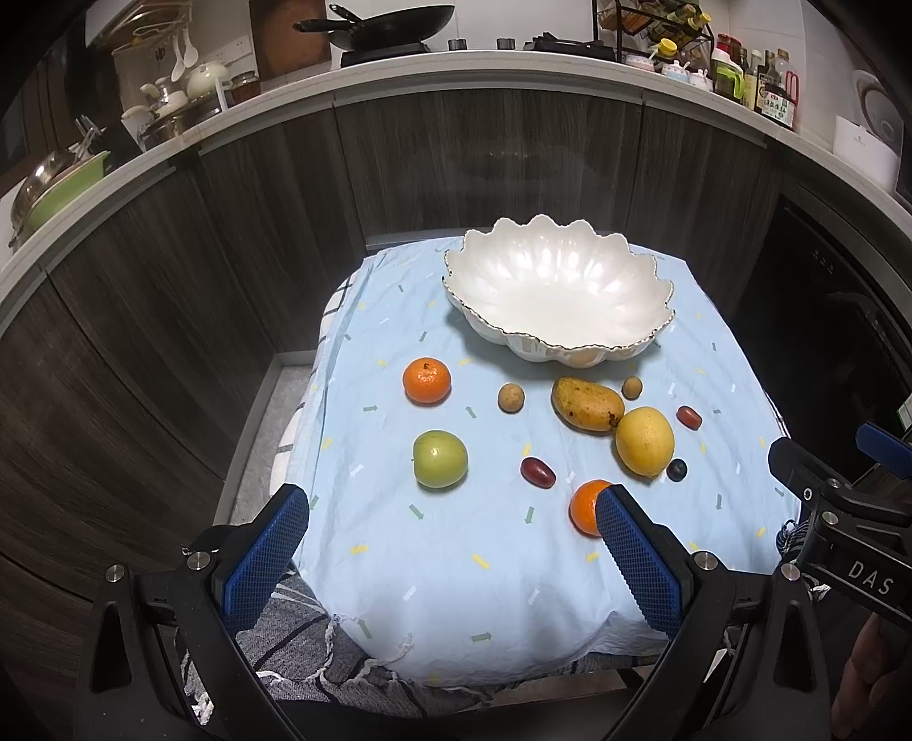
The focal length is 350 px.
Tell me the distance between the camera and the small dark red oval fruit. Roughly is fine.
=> Estimated at 281 mm.
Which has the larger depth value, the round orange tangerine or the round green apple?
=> The round orange tangerine is more distant.
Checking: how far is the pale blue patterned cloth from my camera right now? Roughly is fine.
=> It's about 245 mm away.
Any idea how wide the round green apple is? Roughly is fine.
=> About 44 mm across.
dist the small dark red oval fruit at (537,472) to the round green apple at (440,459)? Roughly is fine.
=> Looks like 83 mm.
